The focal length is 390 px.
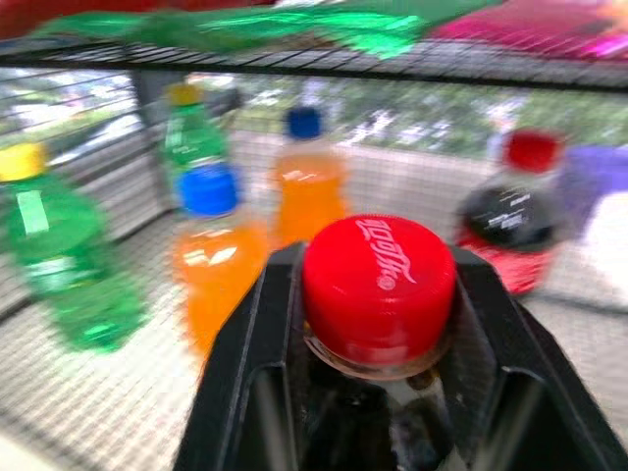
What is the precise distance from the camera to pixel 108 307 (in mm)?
278

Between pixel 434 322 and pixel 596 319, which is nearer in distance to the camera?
pixel 434 322

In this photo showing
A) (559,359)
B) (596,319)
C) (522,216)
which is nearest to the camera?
(559,359)

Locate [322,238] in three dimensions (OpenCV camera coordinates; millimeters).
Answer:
(3, 1, 81)

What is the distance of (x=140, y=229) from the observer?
444 mm

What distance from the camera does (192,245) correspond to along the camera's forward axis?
0.19m

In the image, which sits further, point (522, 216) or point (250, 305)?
point (522, 216)

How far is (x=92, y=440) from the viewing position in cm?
24.6

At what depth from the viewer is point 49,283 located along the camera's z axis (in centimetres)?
25.2

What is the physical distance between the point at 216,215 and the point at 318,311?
0.401 ft

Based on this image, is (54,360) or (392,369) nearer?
(392,369)

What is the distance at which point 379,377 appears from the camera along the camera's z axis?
7.3cm

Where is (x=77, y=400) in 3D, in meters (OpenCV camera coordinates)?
(-0.165, 0.118, 0.272)

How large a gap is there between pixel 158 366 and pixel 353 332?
26.8 cm

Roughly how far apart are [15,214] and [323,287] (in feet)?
0.83

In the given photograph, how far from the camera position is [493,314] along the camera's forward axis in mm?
66

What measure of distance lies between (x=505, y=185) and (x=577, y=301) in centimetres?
15.8

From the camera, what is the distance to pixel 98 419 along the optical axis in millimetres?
259

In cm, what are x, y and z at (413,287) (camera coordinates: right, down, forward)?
(1.9, 0.9, 6.9)

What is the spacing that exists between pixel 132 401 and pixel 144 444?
0.119 feet

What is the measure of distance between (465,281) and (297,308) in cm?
3.2

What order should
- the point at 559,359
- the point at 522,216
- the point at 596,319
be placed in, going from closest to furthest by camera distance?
the point at 559,359 < the point at 522,216 < the point at 596,319

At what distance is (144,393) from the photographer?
0.27 m
